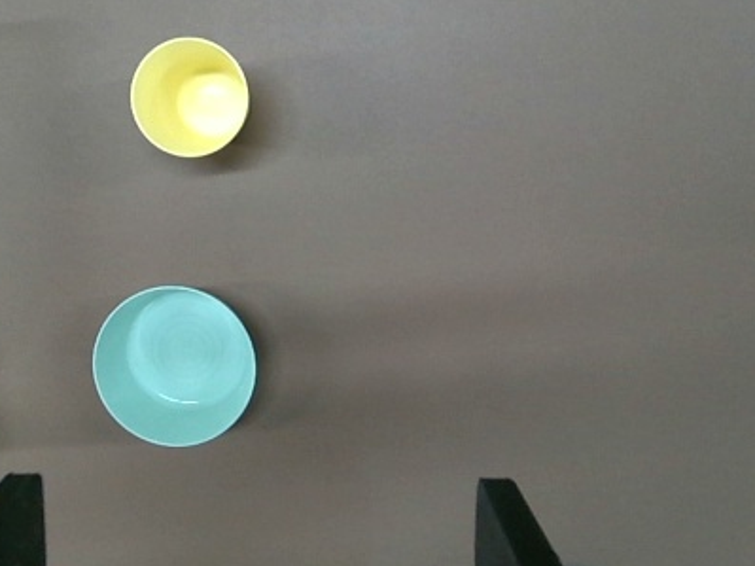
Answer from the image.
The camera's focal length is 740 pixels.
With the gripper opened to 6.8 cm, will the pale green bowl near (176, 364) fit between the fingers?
no
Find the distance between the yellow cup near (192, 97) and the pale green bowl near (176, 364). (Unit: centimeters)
20.8 cm
